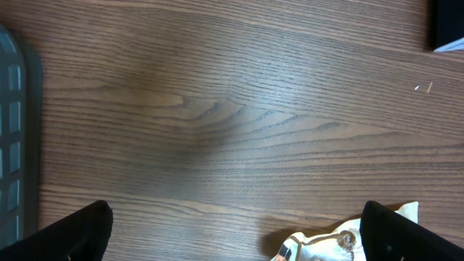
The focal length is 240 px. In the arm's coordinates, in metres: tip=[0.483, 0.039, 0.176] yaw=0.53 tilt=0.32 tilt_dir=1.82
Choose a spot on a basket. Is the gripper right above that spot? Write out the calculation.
Basket: pixel (14, 109)
Going straight down, the gripper lands at: (217, 136)
Error right in the image ≈ -0.177 m
Error up in the image ≈ 0.034 m
Image right, in the arm's axes = (cos(yaw), sin(yaw)) = (cos(0.53), sin(0.53)) = (0.863, 0.506)
Image up, in the arm's axes = (-sin(yaw), cos(yaw)) = (-0.506, 0.863)
Move = error right × image right + error up × image up = -0.177 × (0.863, 0.506) + 0.034 × (-0.506, 0.863) = (-0.170, -0.060) m
Goal = tip + move = (0.483, 0.039) + (-0.170, -0.060) = (0.313, -0.021) m
Length of the move = √((-0.170)² + (-0.060)²) = 0.180 m
Lined up (within 0.02 m)? 0.180 ≥ 0.02, so no
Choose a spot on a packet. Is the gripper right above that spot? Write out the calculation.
Packet: pixel (341, 243)
Going straight down, the gripper lands at: (217, 136)
Error right in the image ≈ 0.163 m
Error up in the image ≈ -0.144 m
Image right, in the arm's axes = (cos(yaw), sin(yaw)) = (cos(0.53), sin(0.53)) = (0.863, 0.506)
Image up, in the arm's axes = (-sin(yaw), cos(yaw)) = (-0.506, 0.863)
Move = error right × image right + error up × image up = 0.163 × (0.863, 0.506) + (-0.144) × (-0.506, 0.863) = (0.214, -0.042) m
Goal = tip + move = (0.483, 0.039) + (0.214, -0.042) = (0.697, -0.003) m
Length of the move = √(0.214² + (-0.042)²) = 0.218 m
Lined up (within 0.02 m)? 0.218 ≥ 0.02, so no
